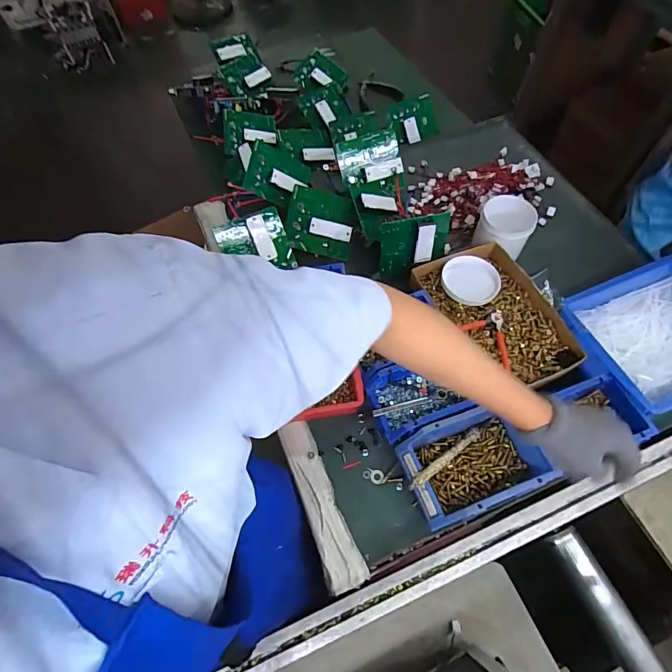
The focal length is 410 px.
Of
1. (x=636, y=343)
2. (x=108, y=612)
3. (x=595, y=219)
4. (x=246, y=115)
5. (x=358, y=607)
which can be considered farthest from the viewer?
(x=246, y=115)

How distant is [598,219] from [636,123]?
39.63 inches

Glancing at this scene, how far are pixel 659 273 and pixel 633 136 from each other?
3.621ft

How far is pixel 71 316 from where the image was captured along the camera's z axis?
0.175 m

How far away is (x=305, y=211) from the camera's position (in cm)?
79.9

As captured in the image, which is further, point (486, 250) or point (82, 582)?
point (486, 250)

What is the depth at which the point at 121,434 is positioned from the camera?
19.4 cm

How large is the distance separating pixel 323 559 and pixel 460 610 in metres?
0.193

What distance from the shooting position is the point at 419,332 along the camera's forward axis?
0.388 metres

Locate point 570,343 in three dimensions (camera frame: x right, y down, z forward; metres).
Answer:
(0.368, 0.012, 0.645)

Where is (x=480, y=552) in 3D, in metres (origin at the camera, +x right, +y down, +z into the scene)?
(0.206, 0.307, 0.579)

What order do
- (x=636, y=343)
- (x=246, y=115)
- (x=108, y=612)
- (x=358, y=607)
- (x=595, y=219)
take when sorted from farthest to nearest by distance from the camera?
(x=246, y=115) → (x=595, y=219) → (x=636, y=343) → (x=358, y=607) → (x=108, y=612)

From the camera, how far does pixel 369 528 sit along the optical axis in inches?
22.66

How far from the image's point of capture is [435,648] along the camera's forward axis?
0.528 m

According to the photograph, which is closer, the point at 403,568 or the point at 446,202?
the point at 403,568

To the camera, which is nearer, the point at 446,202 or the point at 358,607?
the point at 358,607

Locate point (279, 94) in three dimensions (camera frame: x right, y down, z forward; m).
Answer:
(-0.149, -0.637, 1.092)

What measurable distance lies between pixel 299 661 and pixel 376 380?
1.271 feet

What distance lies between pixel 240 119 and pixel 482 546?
1.080 meters

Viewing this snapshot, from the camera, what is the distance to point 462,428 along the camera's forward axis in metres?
0.603

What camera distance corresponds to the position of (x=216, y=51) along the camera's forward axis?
3.802ft

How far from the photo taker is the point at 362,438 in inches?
25.19

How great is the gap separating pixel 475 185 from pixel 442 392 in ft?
1.570
